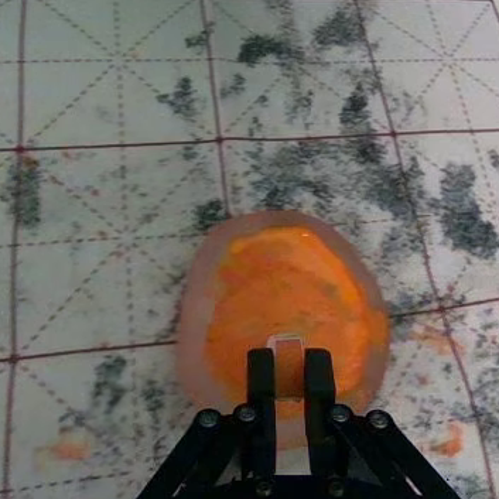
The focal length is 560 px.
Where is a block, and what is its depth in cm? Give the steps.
Location: (287, 369)
Endpoints: (285, 335), (285, 399)
Span in the image = 399 - 335 = 64 px
Actual span ≈ 1.7 cm
Distance = focal length × actual span / span in the image = 560 × 1.7 / 64 = 14.9 cm
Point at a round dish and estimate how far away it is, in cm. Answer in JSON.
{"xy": [195, 328], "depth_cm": 23.6}
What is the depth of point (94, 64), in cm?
29.7
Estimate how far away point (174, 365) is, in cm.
24.2
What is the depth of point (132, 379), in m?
0.236
